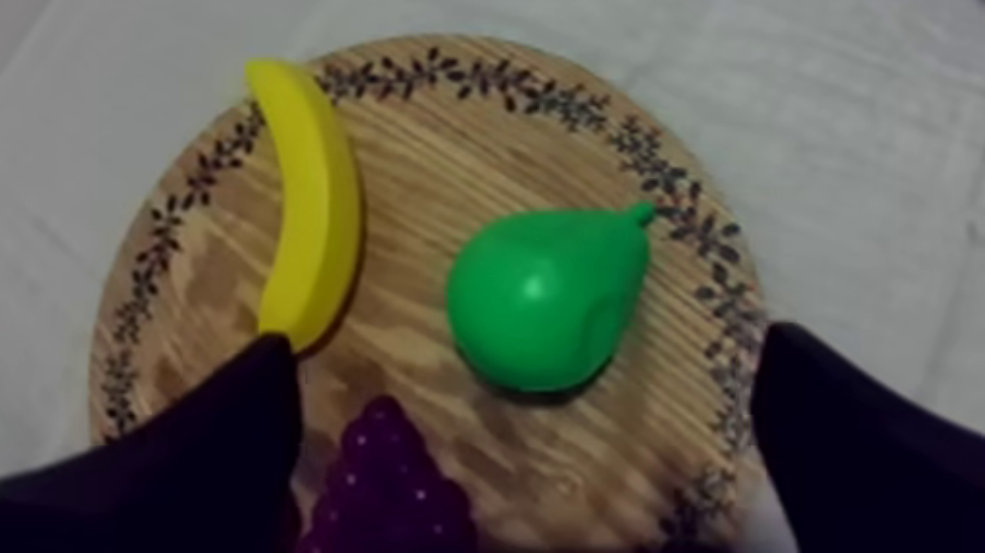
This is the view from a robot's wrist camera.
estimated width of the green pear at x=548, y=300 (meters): 0.07
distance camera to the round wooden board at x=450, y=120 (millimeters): 359
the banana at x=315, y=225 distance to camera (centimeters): 31
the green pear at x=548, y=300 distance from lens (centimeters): 26
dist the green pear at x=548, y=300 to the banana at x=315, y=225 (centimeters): 11
